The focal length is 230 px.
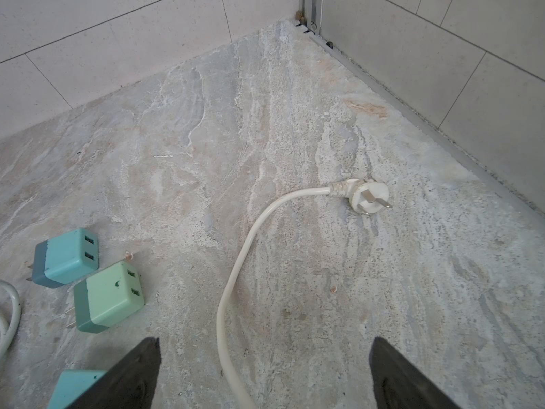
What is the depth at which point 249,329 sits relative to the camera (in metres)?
0.181

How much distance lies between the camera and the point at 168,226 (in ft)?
0.780

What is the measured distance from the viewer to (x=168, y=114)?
0.335 m

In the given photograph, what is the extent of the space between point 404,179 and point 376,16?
0.260 meters

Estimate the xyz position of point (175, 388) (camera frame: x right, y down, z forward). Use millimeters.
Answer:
(-74, 132, 163)

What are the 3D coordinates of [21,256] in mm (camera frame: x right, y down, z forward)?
(-282, 53, 236)

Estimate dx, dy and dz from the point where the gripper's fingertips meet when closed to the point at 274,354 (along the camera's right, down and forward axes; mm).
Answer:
(8, 52, 80)

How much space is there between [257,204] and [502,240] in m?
0.214

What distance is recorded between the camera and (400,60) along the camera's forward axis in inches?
13.74

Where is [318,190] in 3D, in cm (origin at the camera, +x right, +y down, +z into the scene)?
(4.3, -1.1, 22.6)

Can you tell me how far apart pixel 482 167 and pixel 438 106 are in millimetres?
88

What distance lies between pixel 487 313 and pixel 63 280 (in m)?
0.361

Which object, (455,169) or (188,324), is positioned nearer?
(188,324)

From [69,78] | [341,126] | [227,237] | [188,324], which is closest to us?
[188,324]

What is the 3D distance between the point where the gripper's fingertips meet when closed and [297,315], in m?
0.101

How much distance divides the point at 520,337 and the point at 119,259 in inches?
13.27

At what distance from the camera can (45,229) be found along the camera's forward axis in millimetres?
251

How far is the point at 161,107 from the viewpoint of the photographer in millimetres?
347

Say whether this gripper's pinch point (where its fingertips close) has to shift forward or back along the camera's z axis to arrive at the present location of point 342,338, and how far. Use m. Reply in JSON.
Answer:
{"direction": "forward", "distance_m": 0.082}

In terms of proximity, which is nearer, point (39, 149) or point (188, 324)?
point (188, 324)

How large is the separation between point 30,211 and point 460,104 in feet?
1.773

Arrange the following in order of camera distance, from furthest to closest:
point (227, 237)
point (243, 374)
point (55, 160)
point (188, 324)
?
point (55, 160) → point (227, 237) → point (188, 324) → point (243, 374)

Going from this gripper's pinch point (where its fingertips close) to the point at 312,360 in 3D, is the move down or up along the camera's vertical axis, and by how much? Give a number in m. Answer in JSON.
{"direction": "down", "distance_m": 0.053}

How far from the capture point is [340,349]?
16.9 cm

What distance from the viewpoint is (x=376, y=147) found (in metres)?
0.265

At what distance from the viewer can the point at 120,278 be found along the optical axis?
185 millimetres

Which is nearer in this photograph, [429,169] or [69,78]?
[429,169]
